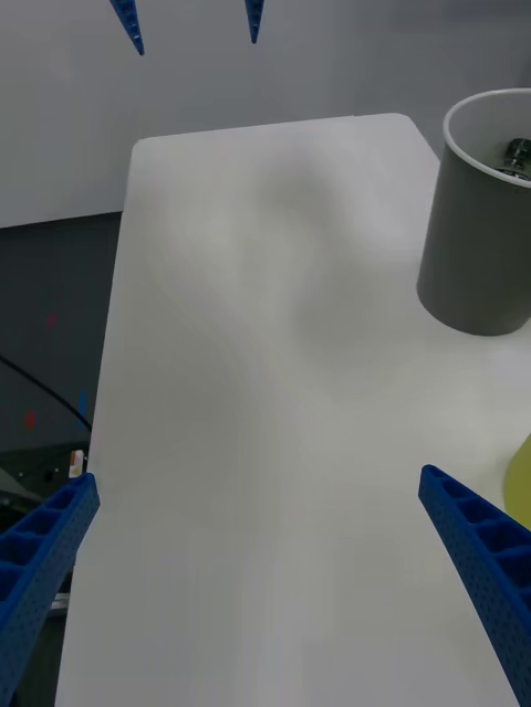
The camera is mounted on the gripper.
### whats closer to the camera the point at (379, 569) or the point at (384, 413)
the point at (379, 569)

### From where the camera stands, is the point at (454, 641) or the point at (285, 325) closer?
the point at (454, 641)

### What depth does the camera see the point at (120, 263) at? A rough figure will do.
around 678 mm

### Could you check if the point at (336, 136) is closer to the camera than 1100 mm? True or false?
true

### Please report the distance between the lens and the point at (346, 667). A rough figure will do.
around 362 mm

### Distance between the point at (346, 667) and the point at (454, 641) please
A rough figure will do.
around 96 mm

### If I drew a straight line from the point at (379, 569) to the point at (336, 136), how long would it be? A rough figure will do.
around 833 mm

